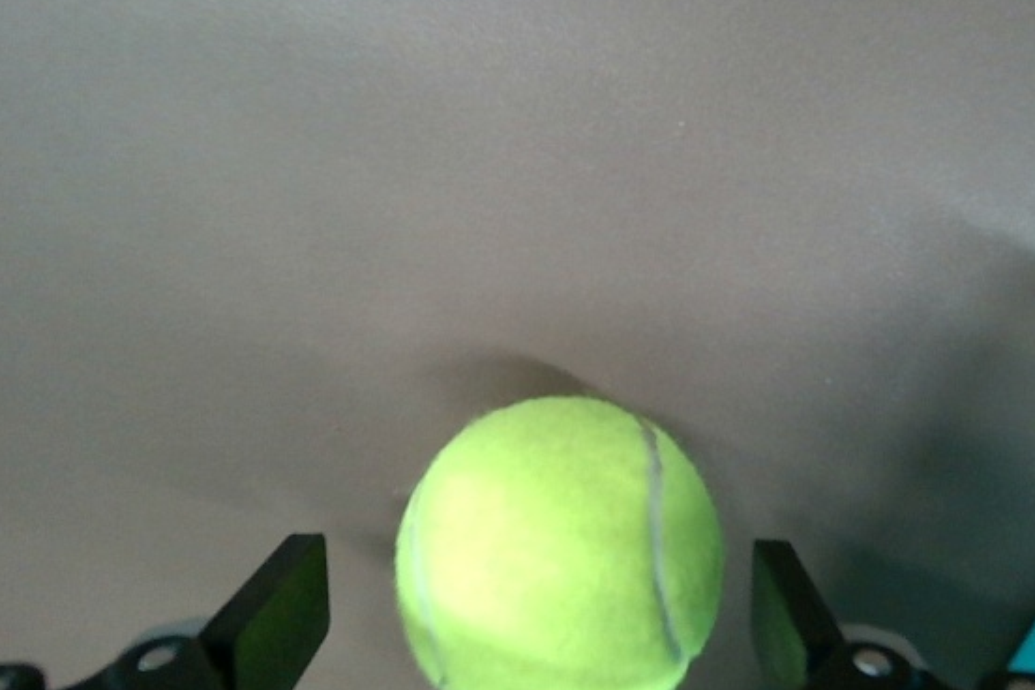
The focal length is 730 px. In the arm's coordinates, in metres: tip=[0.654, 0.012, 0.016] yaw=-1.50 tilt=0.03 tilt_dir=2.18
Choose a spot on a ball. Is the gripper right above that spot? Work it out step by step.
Ball: pixel (559, 563)
Going straight down, the gripper lands at: (545, 553)
Offset right in the image ≈ 0.006 m
Offset up in the image ≈ 0.018 m
Image right, in the arm's axes = (cos(yaw), sin(yaw)) = (cos(-1.50), sin(-1.50)) = (0.071, -0.997)
Image up, in the arm's axes = (-sin(yaw), cos(yaw)) = (0.997, 0.071)
Move = offset right × image right + offset up × image up = 0.006 × (0.071, -0.997) + 0.018 × (0.997, 0.071) = (0.018, -0.005) m
Target = tip + move = (0.654, 0.012) + (0.018, -0.005) = (0.672, 0.007) m
Length of the move = √(0.018² + (-0.005)²) = 0.019 m
Lined up (within 0.02 m)? 0.019 < 0.02, so yes
